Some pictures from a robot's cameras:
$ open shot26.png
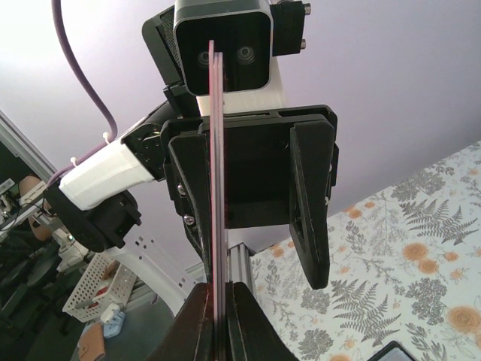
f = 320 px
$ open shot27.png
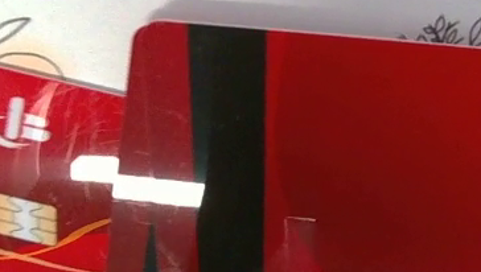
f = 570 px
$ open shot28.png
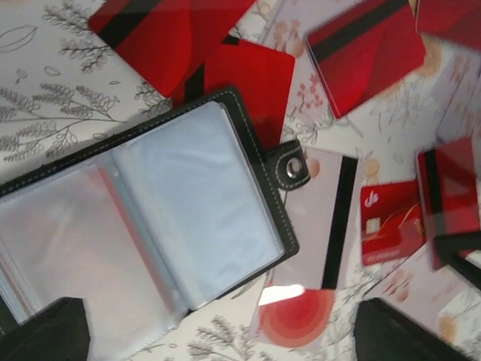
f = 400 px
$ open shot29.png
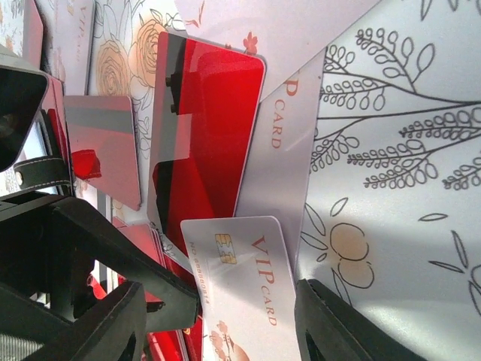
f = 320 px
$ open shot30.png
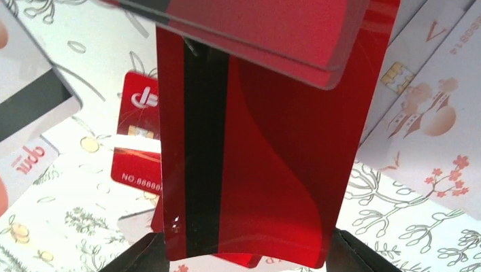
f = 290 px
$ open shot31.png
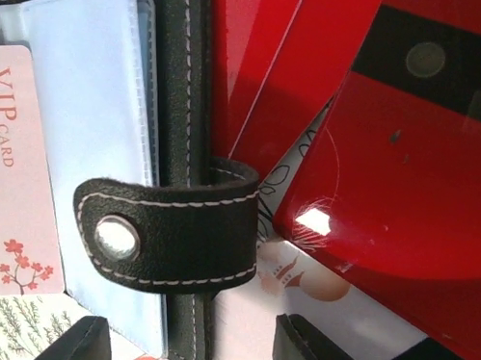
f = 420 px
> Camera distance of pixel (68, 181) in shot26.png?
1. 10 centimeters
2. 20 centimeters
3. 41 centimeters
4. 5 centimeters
3
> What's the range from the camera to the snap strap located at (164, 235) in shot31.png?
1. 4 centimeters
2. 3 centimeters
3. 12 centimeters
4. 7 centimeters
4
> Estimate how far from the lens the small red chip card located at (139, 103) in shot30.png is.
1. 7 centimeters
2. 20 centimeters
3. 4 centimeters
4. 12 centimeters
4
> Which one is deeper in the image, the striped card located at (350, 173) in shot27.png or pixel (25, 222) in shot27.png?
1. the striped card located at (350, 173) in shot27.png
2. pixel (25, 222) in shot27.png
2
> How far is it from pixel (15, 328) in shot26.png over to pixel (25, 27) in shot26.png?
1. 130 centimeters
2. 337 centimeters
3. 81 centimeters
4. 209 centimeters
2
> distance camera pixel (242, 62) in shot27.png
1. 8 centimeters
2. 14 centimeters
1
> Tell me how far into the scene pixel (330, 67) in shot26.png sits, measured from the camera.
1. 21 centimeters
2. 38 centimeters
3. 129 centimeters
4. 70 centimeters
4
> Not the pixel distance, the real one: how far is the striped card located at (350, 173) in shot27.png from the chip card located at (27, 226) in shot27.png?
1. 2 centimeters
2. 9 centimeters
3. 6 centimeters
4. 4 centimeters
3
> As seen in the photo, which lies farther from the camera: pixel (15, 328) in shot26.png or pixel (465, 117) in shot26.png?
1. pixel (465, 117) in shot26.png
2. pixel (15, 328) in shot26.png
2
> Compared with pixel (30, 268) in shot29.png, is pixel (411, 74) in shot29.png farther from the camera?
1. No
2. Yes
1
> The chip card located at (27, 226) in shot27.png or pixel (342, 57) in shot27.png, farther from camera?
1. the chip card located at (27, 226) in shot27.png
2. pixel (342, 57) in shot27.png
1
